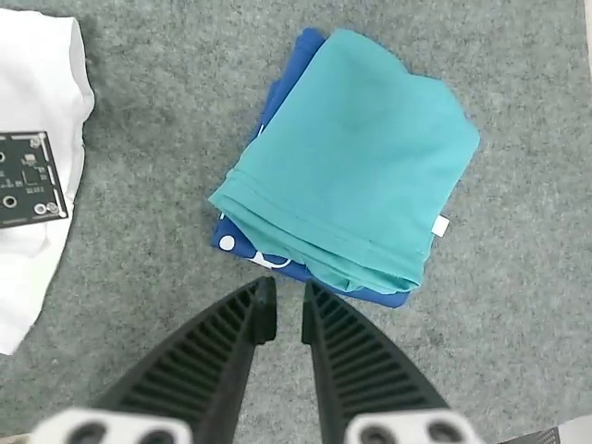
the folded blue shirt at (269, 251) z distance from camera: 0.27 m
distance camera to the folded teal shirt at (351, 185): 0.28 m
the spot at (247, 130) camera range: 0.30 m
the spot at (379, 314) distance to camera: 0.33 m
